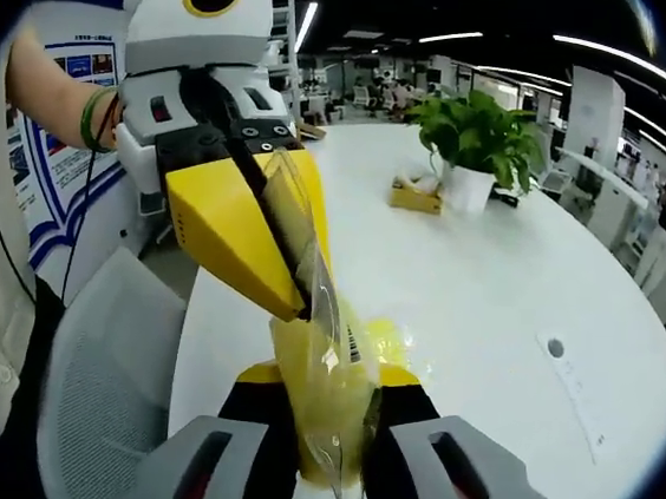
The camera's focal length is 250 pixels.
the spot at (412, 359) or the white desk near (470, 290) farther away: The white desk near (470, 290)
camera-to-small yellow box near (419, 196) distance: 22.7 inches
d(the white desk near (470, 290), the spot at (273, 100)): 16.8 inches
the potted plant near (470, 136) camera range: 16.7 inches
the spot at (157, 356) observed depth: 11.5 inches
proximity winner the spot at (514, 408) vs the spot at (187, 122): The spot at (187, 122)
camera range to the spot at (273, 100): 3.9 inches
lens-to-spot at (260, 221) distance: 2.4 inches
